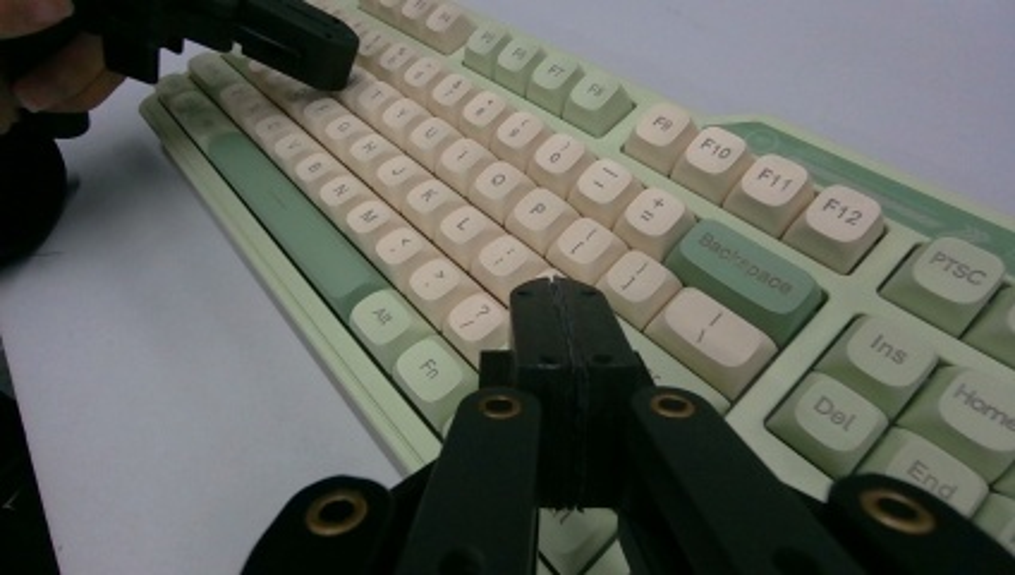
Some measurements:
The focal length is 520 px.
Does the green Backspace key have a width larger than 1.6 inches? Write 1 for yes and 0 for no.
0
